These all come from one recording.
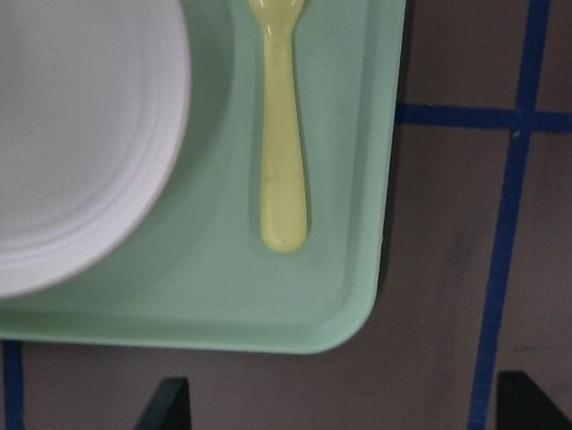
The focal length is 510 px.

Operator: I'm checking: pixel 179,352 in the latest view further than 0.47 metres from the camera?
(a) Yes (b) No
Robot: (b)
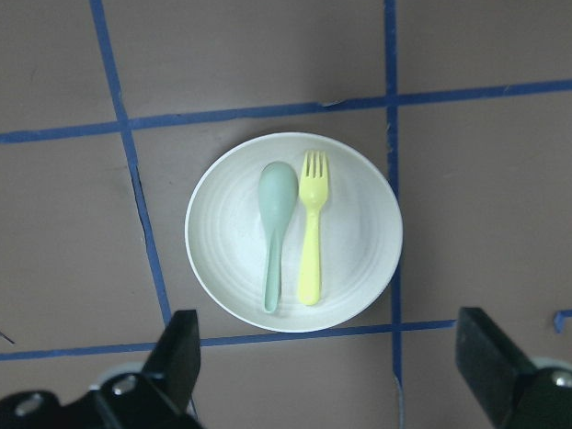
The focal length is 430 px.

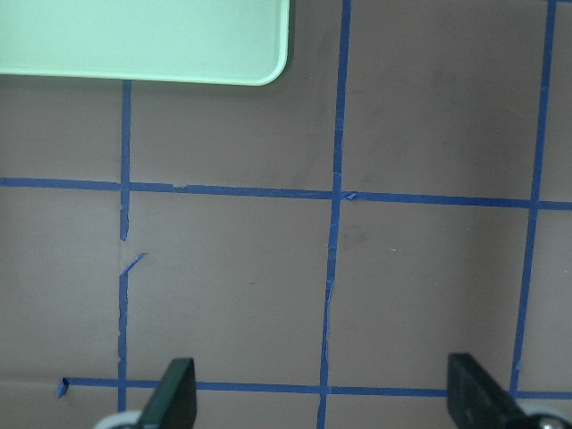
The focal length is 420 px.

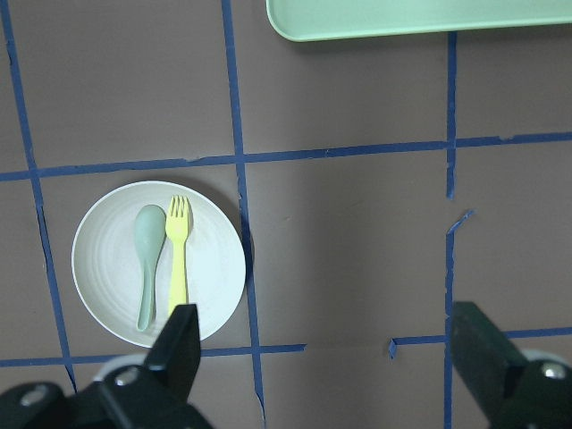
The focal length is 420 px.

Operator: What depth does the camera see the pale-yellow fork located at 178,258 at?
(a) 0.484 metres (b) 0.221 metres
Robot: (a)
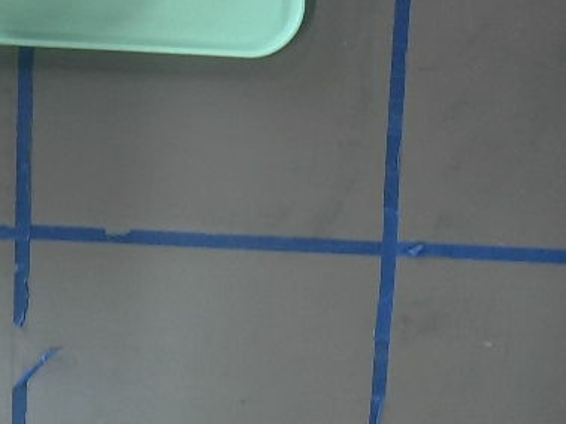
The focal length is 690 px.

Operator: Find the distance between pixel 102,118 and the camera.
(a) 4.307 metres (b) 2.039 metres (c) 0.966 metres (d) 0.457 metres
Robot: (d)
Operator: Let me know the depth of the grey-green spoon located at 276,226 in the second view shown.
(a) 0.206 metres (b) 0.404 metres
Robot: (b)
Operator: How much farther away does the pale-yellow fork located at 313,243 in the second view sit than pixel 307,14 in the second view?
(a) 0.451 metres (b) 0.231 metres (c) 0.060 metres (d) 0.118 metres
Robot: (c)
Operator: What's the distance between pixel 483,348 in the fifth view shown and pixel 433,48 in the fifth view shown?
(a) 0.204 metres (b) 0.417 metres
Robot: (a)
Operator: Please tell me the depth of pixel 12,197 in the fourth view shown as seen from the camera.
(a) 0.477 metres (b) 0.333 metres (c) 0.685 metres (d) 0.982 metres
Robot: (a)
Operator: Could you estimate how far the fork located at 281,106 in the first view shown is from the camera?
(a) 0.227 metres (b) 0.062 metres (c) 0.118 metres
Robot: (a)
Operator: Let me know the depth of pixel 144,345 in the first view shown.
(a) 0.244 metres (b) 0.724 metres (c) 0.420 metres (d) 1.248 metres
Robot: (a)
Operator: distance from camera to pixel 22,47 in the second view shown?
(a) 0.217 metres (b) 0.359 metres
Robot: (b)
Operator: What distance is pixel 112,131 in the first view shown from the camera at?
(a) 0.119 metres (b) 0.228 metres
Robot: (b)
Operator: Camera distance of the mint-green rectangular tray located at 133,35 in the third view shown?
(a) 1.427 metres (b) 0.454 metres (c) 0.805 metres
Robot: (b)
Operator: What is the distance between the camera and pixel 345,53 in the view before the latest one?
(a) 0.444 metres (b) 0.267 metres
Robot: (a)
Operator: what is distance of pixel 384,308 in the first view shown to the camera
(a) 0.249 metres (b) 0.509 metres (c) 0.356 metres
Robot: (a)
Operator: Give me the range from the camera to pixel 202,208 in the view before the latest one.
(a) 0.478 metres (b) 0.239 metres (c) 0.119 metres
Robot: (a)
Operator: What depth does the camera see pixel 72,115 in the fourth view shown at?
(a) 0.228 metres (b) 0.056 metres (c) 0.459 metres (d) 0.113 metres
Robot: (c)
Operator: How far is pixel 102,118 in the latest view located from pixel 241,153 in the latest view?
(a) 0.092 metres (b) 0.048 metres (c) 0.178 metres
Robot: (a)
